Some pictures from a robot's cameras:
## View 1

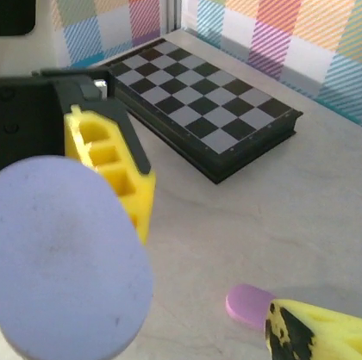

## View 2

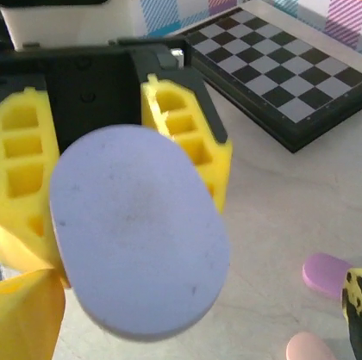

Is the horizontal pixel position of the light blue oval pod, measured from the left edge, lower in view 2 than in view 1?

No

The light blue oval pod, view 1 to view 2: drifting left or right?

Right

